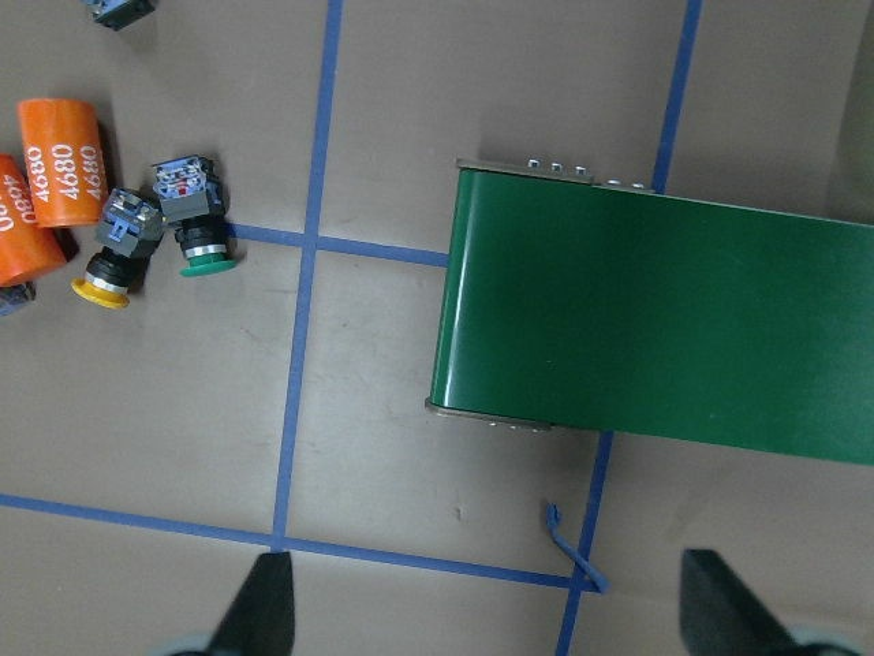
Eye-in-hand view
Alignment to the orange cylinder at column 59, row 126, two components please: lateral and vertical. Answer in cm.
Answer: Just 25.8 centimetres left and 16.2 centimetres up.
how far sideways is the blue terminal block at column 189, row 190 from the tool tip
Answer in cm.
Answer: 18.1 centimetres left or so.
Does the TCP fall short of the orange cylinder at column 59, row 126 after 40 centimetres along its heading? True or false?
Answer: false
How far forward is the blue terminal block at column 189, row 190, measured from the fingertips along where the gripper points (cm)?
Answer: 27.7 centimetres forward.
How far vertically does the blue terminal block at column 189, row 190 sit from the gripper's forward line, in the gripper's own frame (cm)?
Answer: Just 12.3 centimetres up.
